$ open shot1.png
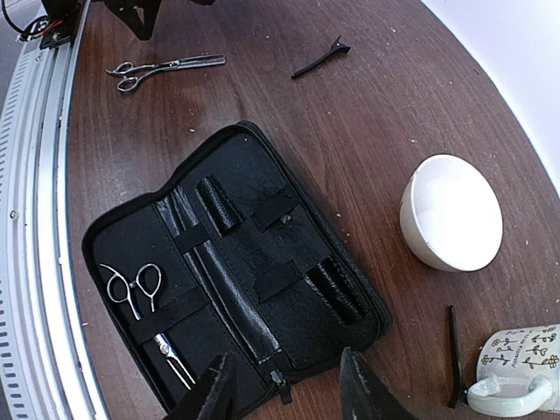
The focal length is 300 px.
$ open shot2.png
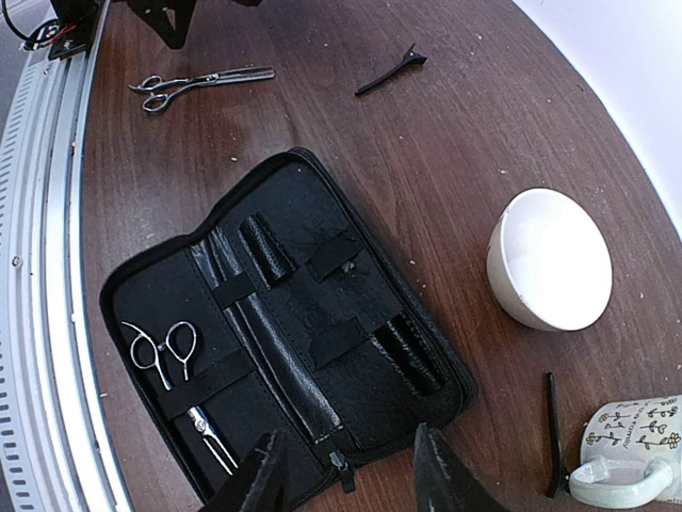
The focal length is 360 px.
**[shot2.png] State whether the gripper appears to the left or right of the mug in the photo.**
Left

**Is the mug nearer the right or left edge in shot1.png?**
Right

